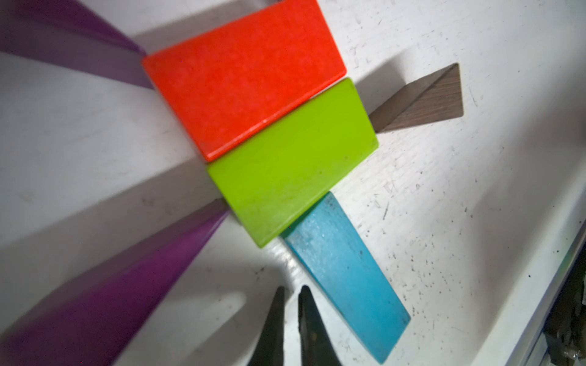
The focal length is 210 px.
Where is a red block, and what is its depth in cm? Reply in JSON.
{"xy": [239, 75], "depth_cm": 6.1}
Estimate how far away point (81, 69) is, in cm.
6.6
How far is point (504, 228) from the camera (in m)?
0.187
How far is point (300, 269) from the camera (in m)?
0.106
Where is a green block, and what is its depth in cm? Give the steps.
Location: (279, 172)
Endpoints: (276, 122), (324, 194)
Size in pixels = √((324 - 276)² + (194 - 122)²) = 87 px
Physical size ≈ 2.9 cm
Depth = focal length × physical size / size in pixels = 210 × 2.9 / 87 = 7.0 cm
